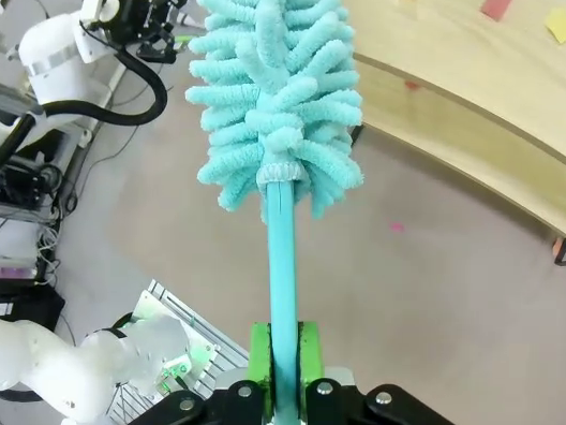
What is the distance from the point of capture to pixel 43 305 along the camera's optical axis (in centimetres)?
185.5

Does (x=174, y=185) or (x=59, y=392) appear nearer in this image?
(x=59, y=392)

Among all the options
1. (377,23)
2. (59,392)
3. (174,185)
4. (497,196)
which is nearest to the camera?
(377,23)

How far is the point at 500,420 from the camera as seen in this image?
48.7cm

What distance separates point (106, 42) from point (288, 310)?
537mm

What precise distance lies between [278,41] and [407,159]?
51.9cm

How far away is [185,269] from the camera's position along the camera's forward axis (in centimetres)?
70.5

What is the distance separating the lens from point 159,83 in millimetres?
558

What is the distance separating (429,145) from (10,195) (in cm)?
213.8

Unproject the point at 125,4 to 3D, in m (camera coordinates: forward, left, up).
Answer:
(0.473, 0.223, 0.305)

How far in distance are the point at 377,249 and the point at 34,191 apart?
6.505 feet

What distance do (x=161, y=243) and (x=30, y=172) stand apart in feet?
5.036

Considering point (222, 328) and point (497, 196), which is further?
point (222, 328)

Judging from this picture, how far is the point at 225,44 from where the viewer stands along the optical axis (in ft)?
0.424

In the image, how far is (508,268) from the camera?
0.522 metres

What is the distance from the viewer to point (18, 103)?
156.5 cm

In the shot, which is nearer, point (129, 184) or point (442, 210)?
point (442, 210)

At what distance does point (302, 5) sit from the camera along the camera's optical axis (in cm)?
12.9

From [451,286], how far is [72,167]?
7.041 feet

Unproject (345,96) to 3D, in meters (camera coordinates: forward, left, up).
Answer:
(0.125, -0.021, 0.039)

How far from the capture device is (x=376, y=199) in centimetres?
60.6

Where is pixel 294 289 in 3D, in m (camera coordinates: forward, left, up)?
(0.127, -0.004, -0.025)

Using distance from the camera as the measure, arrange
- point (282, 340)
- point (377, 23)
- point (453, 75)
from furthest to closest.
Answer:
point (377, 23) > point (453, 75) > point (282, 340)
